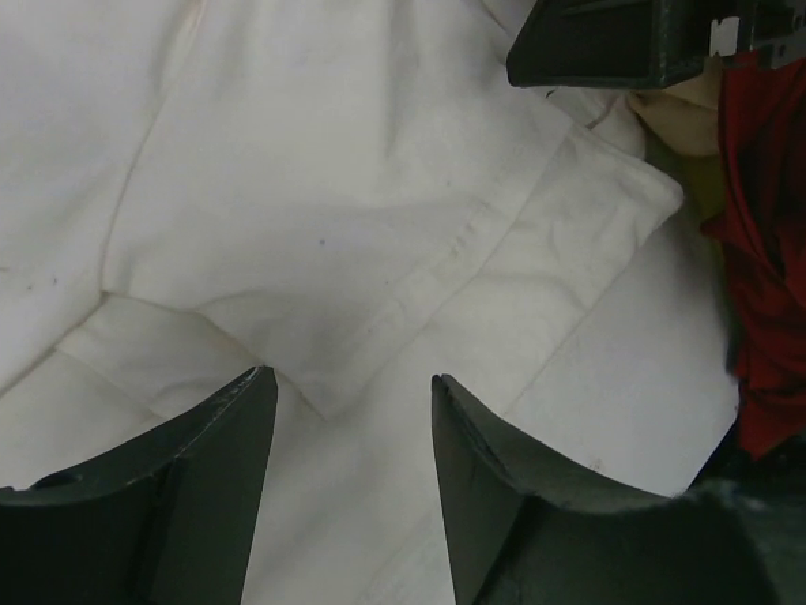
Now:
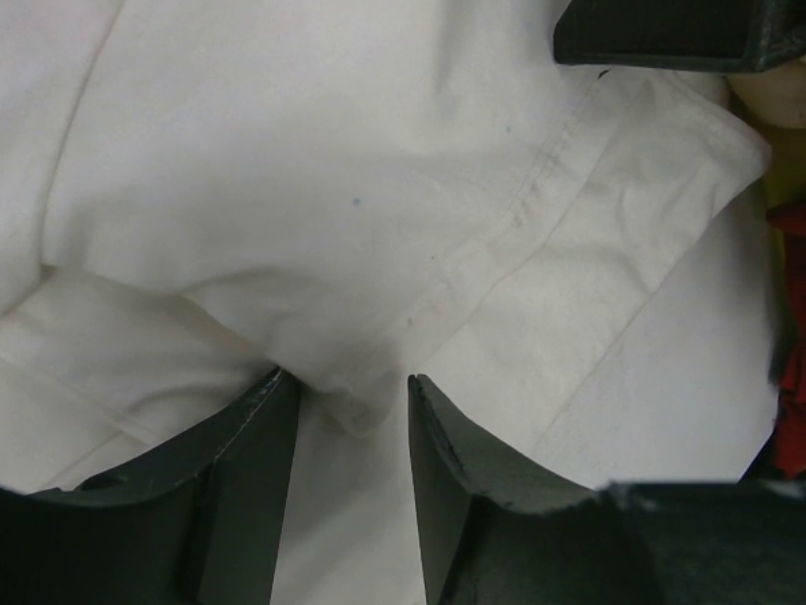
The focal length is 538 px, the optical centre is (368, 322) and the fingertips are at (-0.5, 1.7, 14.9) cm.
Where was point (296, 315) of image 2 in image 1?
[279, 326]
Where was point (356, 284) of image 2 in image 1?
[324, 302]
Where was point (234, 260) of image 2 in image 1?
[233, 286]
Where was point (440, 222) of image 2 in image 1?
[391, 255]
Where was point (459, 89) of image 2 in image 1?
[404, 156]
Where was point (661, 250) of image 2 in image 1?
[593, 273]
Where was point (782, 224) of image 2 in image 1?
[717, 234]
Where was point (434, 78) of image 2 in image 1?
[383, 149]
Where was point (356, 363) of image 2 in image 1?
[328, 362]
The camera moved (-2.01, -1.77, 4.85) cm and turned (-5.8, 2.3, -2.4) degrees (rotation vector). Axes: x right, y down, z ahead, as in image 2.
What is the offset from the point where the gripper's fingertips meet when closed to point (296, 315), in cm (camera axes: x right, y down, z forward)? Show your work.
Match in image 1: (279, 326)
Lens distortion: small
With the camera's turn undone = (279, 326) rotated by (5.8, -2.3, 2.4) degrees = (257, 267)
Disparity in y = 267 - 315 = -48 px
Pixels from centre = 267 - 322 = -55 px
Depth = (focal length * move down - pixels from centre * move ahead) / disparity = (538 * (-1.77) - (-55) * 4.85) / (-48) = (-952.26 - (-266.75)) / (-48) = -685.51 / (-48) = 14.3 cm
Right of the camera = (x - centre x) * depth / focal length = (296 - 368) * 14.3 / 538 = -1.9 cm
Down from the camera = (y - centre y) * depth / focal length = (315 - 322) * 14.3 / 538 = -0.2 cm
From the fingertips = (right, down, depth) - fingertips = (-1.9, -0.2, 14.3) - (-0.5, 1.7, 14.9) = (-1.4, -1.9, -0.6) cm
If I closed now, would that point be between the fingertips? maybe
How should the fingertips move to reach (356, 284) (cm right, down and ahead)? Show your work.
Match in image 1: (324, 302)
Lens distortion: small
With the camera's turn undone = (324, 302) rotated by (5.8, -2.3, 2.4) degrees = (304, 245)
Disparity in x = 304 - 356 = -52 px
Pixels from centre = 304 - 368 = -64 px
Depth = (focal length * move right - pixels from centre * move ahead) / disparity = (538 * (-2.01) - (-64) * 4.85) / (-52) = (-1081.38 - (-310.4)) / (-52) = -770.98 / (-52) = 14.8 cm
Right of the camera = (x - centre x) * depth / focal length = (356 - 368) * 14.8 / 538 = -0.3 cm
Down from the camera = (y - centre y) * depth / focal length = (284 - 322) * 14.8 / 538 = -1.0 cm
From the fingertips = (right, down, depth) - fingertips = (-0.3, -1.0, 14.8) - (-0.5, 1.7, 14.9) = (0.2, -2.7, -0.1) cm
If I closed now, would that point be between the fingertips? no
